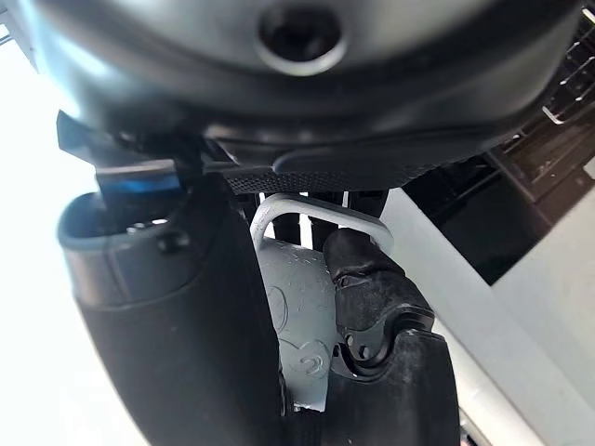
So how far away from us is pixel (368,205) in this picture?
11.4cm

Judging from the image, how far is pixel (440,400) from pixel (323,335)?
3.7cm

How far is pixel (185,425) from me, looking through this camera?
5.8cm

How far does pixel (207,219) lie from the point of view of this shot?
5.5cm

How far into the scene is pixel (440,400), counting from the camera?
7.5cm

